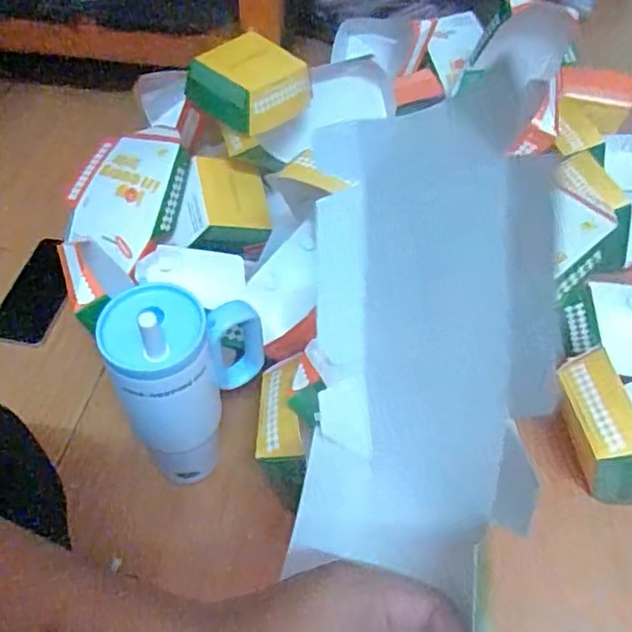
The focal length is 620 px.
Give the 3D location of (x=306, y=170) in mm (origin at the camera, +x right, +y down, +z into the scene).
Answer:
(-10, -132, 565)

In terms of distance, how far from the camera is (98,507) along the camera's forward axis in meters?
0.629

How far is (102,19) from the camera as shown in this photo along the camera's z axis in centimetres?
88.3

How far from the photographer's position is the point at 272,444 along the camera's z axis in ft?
1.712

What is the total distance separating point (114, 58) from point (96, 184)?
0.389 meters

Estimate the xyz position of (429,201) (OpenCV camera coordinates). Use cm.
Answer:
(10.9, -11.2, 61.7)

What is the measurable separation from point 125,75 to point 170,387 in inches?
29.65

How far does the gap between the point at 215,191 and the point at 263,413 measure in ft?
0.950

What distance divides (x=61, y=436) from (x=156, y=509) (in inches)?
4.94

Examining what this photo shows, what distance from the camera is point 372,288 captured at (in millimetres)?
645

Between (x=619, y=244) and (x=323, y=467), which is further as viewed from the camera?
(x=619, y=244)

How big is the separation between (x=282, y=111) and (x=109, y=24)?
0.409 m

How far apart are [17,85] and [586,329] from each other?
99.1 centimetres

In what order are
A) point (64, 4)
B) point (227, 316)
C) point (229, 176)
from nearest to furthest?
point (227, 316) < point (229, 176) < point (64, 4)

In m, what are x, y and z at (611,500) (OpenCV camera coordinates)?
(0.260, 0.163, 0.583)

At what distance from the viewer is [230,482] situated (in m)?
0.635

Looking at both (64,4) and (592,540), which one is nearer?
(592,540)

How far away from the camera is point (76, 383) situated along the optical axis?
674mm

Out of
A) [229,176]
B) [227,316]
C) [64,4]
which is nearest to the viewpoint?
[227,316]

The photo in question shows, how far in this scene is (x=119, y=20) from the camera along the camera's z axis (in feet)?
2.863

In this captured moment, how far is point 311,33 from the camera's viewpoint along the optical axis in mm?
1096

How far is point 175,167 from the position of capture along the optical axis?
25.88 inches

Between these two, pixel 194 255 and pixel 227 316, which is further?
pixel 194 255
